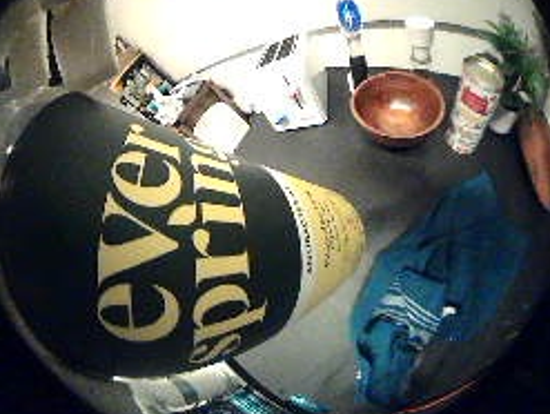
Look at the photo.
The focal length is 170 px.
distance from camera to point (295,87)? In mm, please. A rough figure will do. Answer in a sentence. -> It's roughly 280 millimeters from the lens.
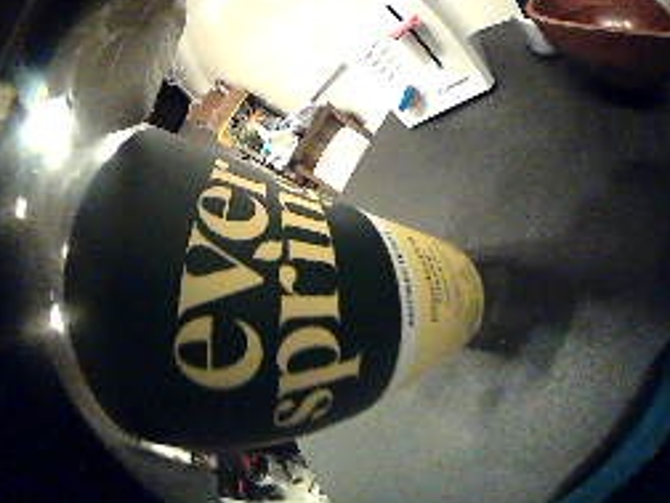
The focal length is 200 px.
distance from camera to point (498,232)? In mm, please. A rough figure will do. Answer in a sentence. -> It's roughly 127 millimeters from the lens.
